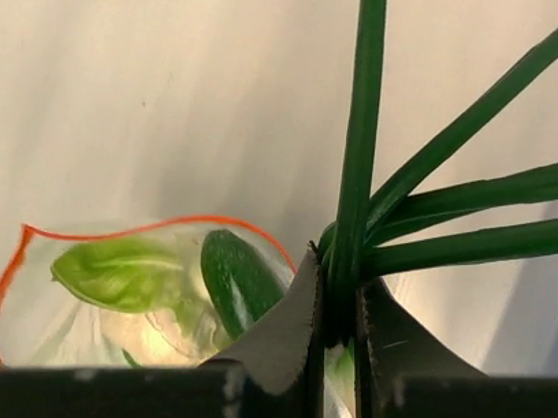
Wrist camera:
Operator: Quick one: depth of the spot at 205,211?
Robot: About 0.520 m.
Operator: I'm wondering how far the spot at 356,220 is from the spot at 201,38.
Robot: It's about 0.459 m.
Operator: Judge whether the spot at 328,206 lies more than 0.94 m away from the camera. Return a boolean.
Robot: False
Operator: For the spot at 18,206 and the spot at 356,220, whose distance to the camera is larger?
Robot: The farther one is the spot at 18,206.
Operator: Is the spot at 436,198 nearer to the point the photo was taken from than the spot at 263,155? Return a boolean.
Robot: True
